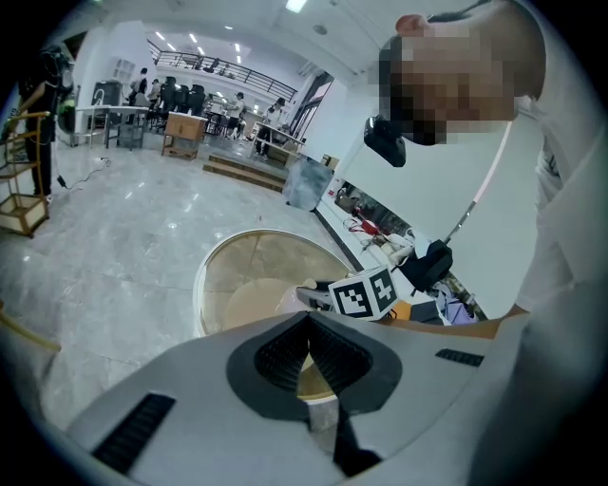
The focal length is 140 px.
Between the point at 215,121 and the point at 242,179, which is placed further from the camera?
the point at 215,121

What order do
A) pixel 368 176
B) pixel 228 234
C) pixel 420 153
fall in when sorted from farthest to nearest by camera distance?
1. pixel 368 176
2. pixel 420 153
3. pixel 228 234

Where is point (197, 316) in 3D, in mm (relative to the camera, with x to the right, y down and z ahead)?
(-213, 148, 225)

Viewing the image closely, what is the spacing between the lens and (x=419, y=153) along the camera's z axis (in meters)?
1.225

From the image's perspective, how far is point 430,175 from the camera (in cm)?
113.8

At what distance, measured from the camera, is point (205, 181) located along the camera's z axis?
1565 mm

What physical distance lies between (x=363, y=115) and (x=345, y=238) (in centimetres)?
202.2

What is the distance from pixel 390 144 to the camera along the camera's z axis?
24.7cm

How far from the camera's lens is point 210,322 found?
10.01 inches

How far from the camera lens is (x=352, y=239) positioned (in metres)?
1.659

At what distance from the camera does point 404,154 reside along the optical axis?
25.4 centimetres

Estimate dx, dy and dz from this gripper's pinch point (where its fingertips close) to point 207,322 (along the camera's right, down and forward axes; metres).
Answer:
(-0.213, 0.116, 0.134)

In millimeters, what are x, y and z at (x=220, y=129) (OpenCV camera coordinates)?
(-2582, -3474, 3347)

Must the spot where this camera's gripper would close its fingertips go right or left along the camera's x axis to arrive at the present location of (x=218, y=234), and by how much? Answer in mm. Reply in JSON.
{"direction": "left", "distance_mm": 682}

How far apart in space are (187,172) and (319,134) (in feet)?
8.610

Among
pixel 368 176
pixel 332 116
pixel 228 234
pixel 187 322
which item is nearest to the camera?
pixel 187 322

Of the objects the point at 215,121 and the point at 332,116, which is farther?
the point at 215,121

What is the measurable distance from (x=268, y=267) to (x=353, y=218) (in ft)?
4.912

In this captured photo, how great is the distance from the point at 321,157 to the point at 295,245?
97.97 inches

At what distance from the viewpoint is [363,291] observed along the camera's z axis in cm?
18.0

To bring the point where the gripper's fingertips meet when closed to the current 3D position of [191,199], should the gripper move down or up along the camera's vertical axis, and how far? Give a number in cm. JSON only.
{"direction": "up", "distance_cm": 47.1}

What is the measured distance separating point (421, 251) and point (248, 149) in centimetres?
426.6

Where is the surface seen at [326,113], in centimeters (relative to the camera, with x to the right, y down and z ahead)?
(48.2, -291.0, 256.3)

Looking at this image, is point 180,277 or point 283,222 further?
point 283,222

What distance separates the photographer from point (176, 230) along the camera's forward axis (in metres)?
0.830

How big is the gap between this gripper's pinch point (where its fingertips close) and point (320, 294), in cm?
15.7

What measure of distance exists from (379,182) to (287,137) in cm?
221.2
